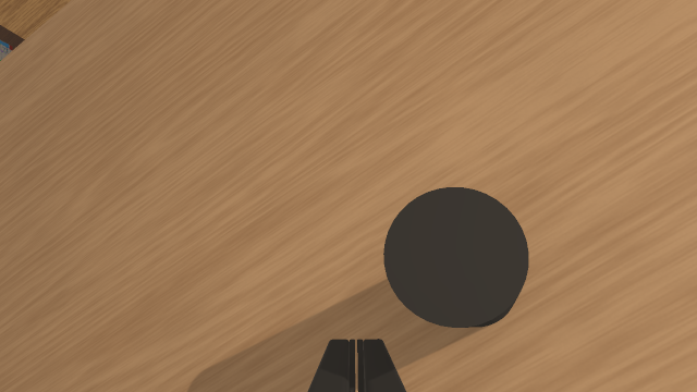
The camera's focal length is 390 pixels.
Q1. distance from point [432, 290] to point [371, 138]? Answer in cm.
A1. 9 cm

Q2. distance from point [206, 38] to the cylinder at pixel [456, 258]? Answer in cm.
A2. 19 cm

Q3. distance from point [214, 234] to point [456, 43]? Answer in cm.
A3. 13 cm

Q4. distance from point [90, 75] to point [642, 195]? Answer in cm.
A4. 28 cm

Q5. Work out how far the cylinder at pixel [456, 258] is from the camera's viewpoint. Answer in cm.
A5. 7 cm

